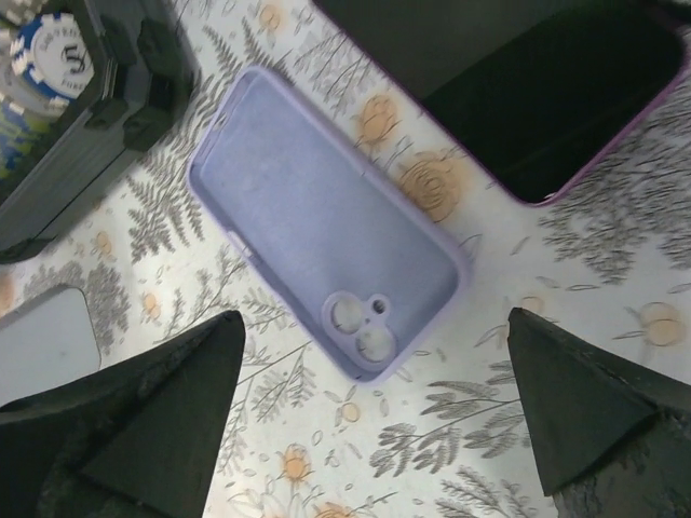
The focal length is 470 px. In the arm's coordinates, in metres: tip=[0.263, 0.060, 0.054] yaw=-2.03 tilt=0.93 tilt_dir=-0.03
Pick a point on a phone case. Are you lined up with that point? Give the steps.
Phone case: at (326, 231)
Spot straight below the gripper: (434, 301)
Gap right in the picture ≈ -0.054 m
Gap up in the picture ≈ 0.029 m
Picture right, in the arm's axes = (cos(yaw), sin(yaw)) = (cos(-2.03), sin(-2.03)) = (-0.443, -0.896)
Picture up, in the arm's axes = (-sin(yaw), cos(yaw)) = (0.896, -0.443)
Move = gap right × picture right + gap up × picture up = -0.054 × (-0.443, -0.896) + 0.029 × (0.896, -0.443) = (0.050, 0.036) m
Target = tip + move = (0.263, 0.060) + (0.050, 0.036) = (0.313, 0.096) m
Length of the move = √(0.050² + 0.036²) = 0.062 m
Lined up (within 0.02 m)? 0.062 ≥ 0.02, so no
